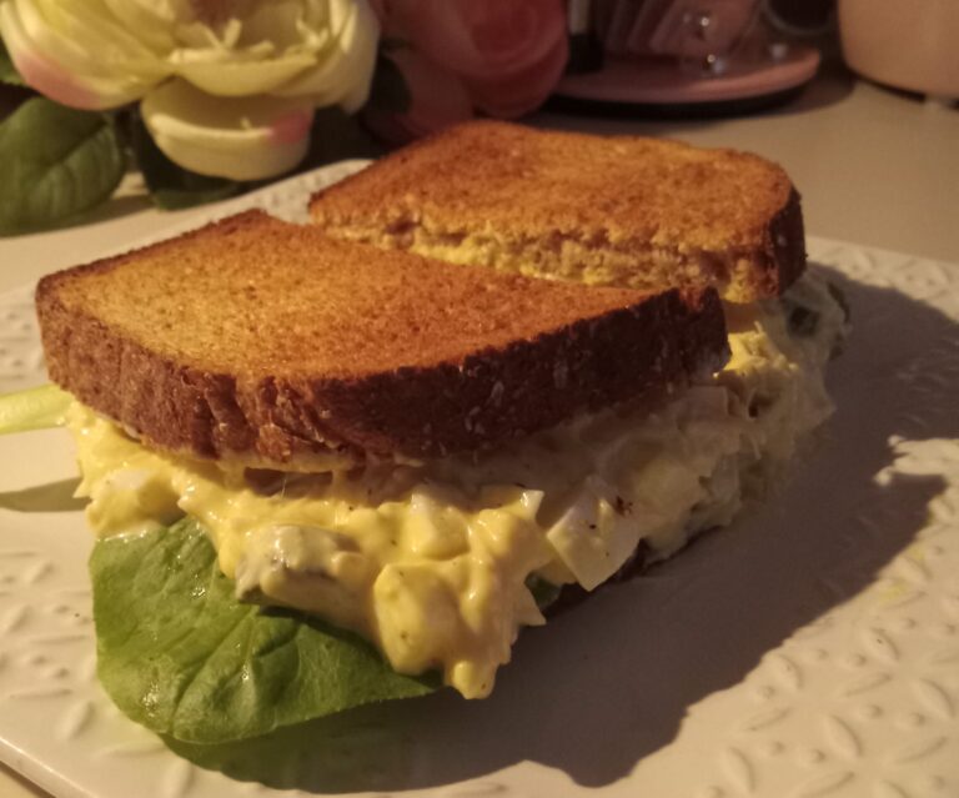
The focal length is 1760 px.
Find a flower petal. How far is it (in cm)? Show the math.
Position in the image: (227, 131)
Edge pixels: (144, 119), (309, 144)
Size in pixels = √((309 - 144)² + (144 - 119)²) = 167 px
Actual size ≈ 4.2 cm
Depth = focal length · actual size / size in pixels = 1760 · 4.2 / 167 = 44.3 cm
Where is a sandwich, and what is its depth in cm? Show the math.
Position in the image: (423, 416)
Edge pixels: (93, 560), (798, 254)
Size in pixels = √((798 - 93)² + (560 - 254)²) = 769 px
Actual size ≈ 12.0 cm
Depth = focal length · actual size / size in pixels = 1760 · 12.0 / 769 = 27.5 cm
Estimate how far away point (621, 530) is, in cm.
26.4
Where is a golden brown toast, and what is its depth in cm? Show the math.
Position in the image: (351, 347)
Edge pixels: (46, 337), (726, 352)
Size in pixels = √((726 - 46)² + (352 - 337)²) = 680 px
Actual size ≈ 10.8 cm
Depth = focal length · actual size / size in pixels = 1760 · 10.8 / 680 = 28.0 cm
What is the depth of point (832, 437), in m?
0.317
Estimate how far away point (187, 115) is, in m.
0.437
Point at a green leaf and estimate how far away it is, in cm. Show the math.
Position in the image: (217, 647)
Edge pixels: (95, 600), (427, 692)
Size in pixels = √((427 - 95)² + (692 - 600)²) = 345 px
Actual size ≈ 4.9 cm
Depth = focal length · actual size / size in pixels = 1760 · 4.9 / 345 = 25.0 cm
